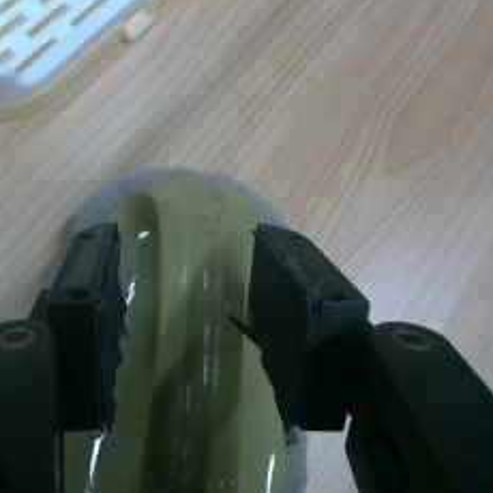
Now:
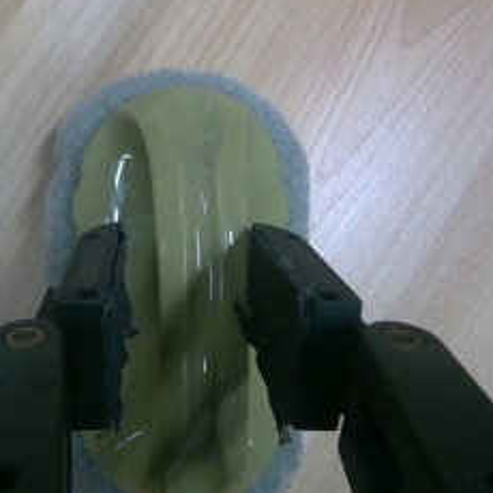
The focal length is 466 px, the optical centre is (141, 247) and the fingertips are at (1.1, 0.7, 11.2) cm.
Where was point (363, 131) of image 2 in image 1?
[355, 242]
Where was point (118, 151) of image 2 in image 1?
[135, 228]
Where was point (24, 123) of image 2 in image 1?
[47, 206]
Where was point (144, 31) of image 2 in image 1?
[161, 142]
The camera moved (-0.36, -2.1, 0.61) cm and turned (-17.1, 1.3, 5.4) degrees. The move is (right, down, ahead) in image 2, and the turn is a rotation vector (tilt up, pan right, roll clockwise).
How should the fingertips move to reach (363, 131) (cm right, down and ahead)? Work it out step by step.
In image 1: (355, 242)
Lens distortion: small
With the camera's turn undone = (355, 242) rotated by (17.1, -1.3, -5.4) degrees = (346, 78)
Shift in y = 78 - 131 = -53 px
Pixels from centre = 78 - 247 = -169 px
Depth = (focal length * move down - pixels from centre * move ahead) / shift = (466 * (-2.1) - (-169) * 0.61) / (-53) = (-978.6 - (-103.09)) / (-53) = -875.51 / (-53) = 16.5 cm
Right of the camera = (x - centre x) * depth / focal length = (363 - 141) * 16.5 / 466 = 7.9 cm
Down from the camera = (y - centre y) * depth / focal length = (131 - 247) * 16.5 / 466 = -4.1 cm
From the fingertips = (right, down, depth) - fingertips = (7.9, -4.1, 16.5) - (1.1, 0.7, 11.2) = (6.8, -4.8, 5.3) cm
Would closing now pinch that exact spot? no
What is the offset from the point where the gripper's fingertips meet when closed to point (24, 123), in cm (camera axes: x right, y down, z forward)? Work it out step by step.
In image 1: (47, 206)
Lens distortion: small
With the camera's turn undone = (47, 206) rotated by (17.1, -1.3, -5.4) degrees = (18, 68)
Shift in y = 68 - 123 = -55 px
Pixels from centre = 68 - 247 = -179 px
Depth = (focal length * move down - pixels from centre * move ahead) / shift = (466 * (-2.1) - (-179) * 0.61) / (-55) = (-978.6 - (-109.19)) / (-55) = -869.41 / (-55) = 15.8 cm
Right of the camera = (x - centre x) * depth / focal length = (24 - 141) * 15.8 / 466 = -4.0 cm
Down from the camera = (y - centre y) * depth / focal length = (123 - 247) * 15.8 / 466 = -4.2 cm
From the fingertips = (right, down, depth) - fingertips = (-4.0, -4.2, 15.8) - (1.1, 0.7, 11.2) = (-5.1, -4.9, 4.6) cm
Would closing now pinch that exact spot? no
